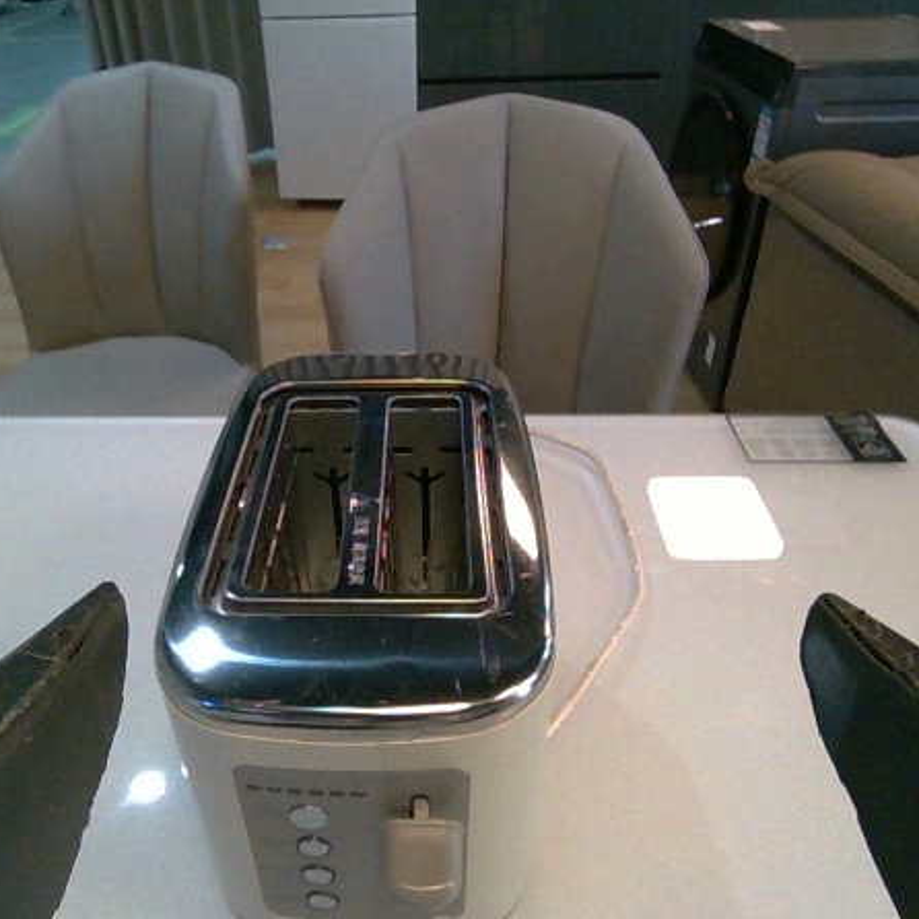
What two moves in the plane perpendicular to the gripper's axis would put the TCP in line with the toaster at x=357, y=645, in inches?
0.9 left, 5.5 down
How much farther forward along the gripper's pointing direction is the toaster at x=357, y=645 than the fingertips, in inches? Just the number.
5.4
